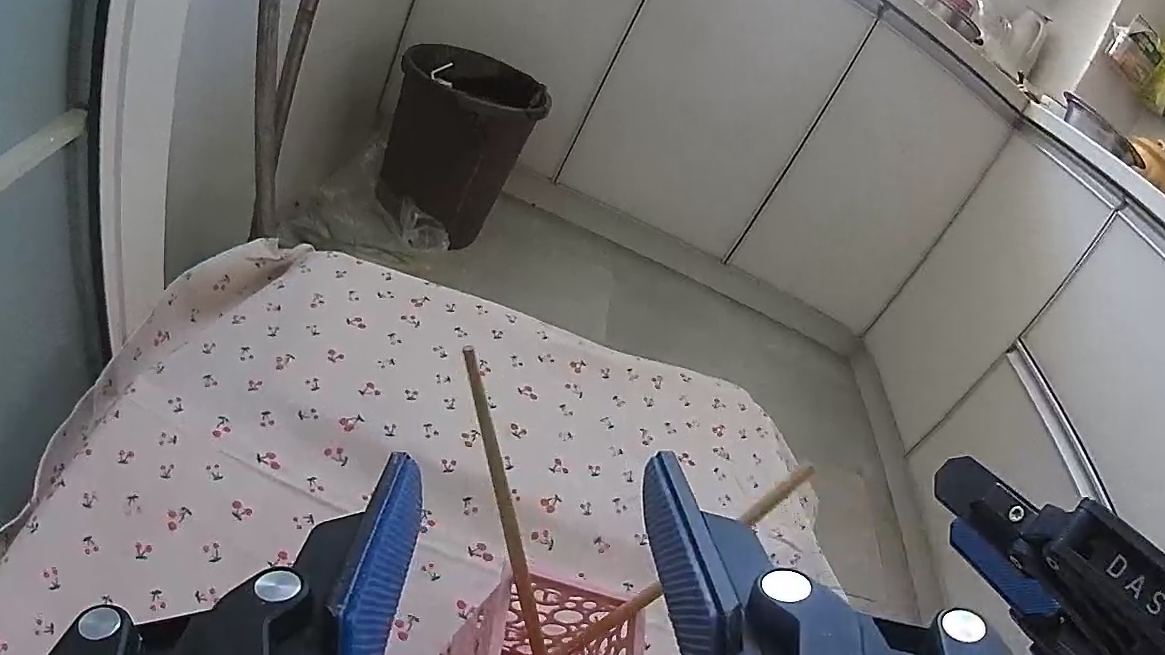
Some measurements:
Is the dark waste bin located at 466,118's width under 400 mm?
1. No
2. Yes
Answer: 2
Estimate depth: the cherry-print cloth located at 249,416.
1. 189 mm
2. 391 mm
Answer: 2
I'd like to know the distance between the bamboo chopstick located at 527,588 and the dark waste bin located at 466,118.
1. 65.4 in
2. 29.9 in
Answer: 2
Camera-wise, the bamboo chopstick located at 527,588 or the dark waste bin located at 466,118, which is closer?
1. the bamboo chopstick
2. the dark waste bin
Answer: 1
